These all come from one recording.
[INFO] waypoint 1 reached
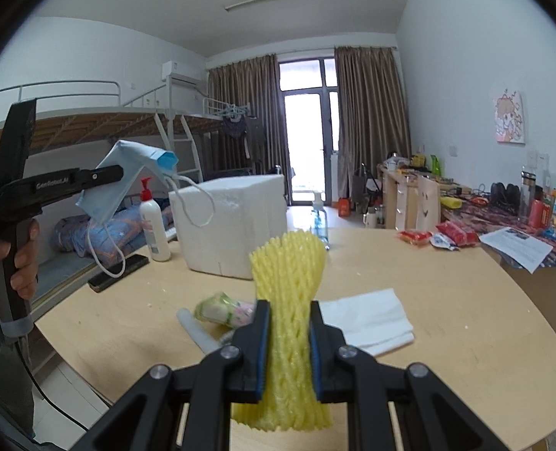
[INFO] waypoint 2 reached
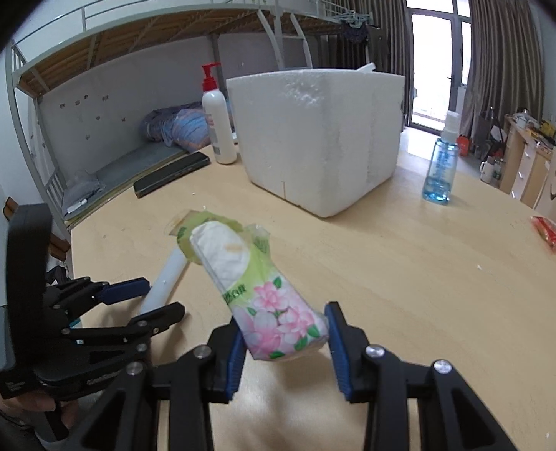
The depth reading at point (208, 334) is 0.17 m.
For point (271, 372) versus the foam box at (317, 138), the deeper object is the foam box at (317, 138).
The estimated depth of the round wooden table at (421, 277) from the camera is 0.19 m.
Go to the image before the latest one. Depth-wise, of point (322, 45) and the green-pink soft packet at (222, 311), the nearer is the green-pink soft packet at (222, 311).
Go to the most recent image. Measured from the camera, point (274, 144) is 0.26 m away.
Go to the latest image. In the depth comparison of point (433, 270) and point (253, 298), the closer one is point (253, 298).
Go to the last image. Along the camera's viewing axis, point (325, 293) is 0.19 m out.
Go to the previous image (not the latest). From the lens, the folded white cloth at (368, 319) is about 0.25 m away.
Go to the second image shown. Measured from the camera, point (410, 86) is 2.61 m away.
